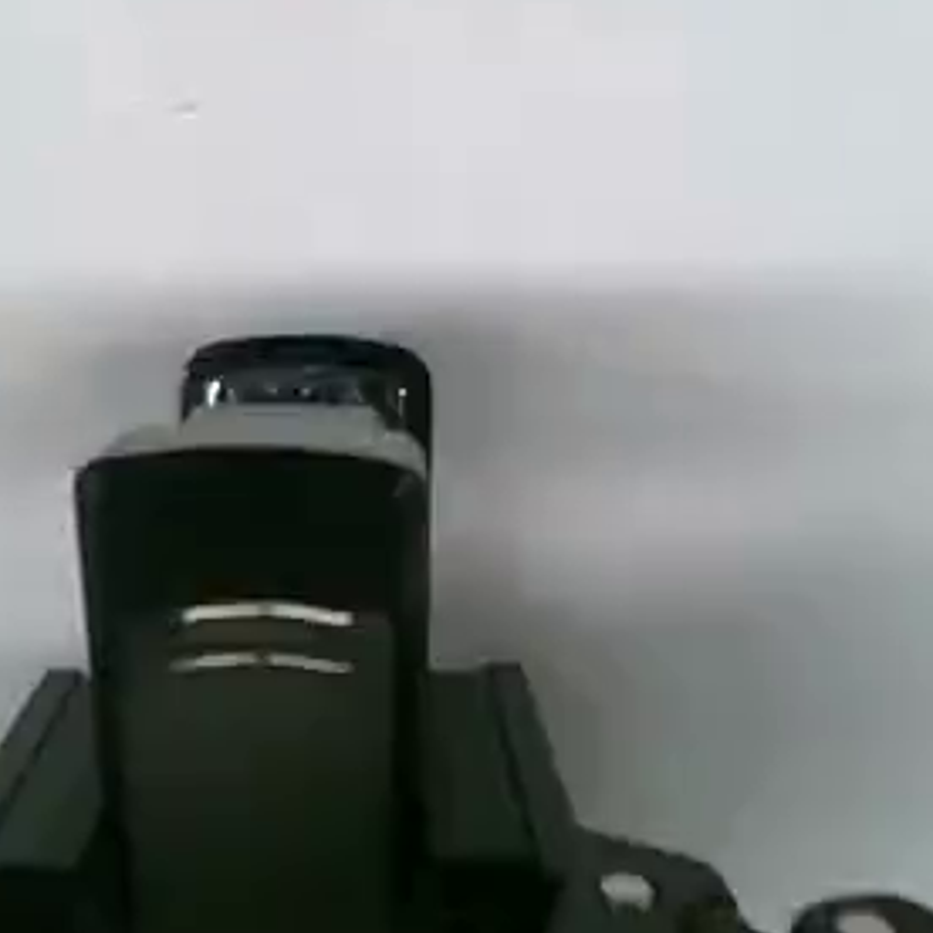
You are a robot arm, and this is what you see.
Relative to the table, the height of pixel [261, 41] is 0.000 m.
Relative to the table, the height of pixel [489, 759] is 0.097 m.
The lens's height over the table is 0.221 m.
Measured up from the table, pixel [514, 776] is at 0.101 m.
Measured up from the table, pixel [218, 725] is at 0.105 m.
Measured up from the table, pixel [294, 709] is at 0.104 m.
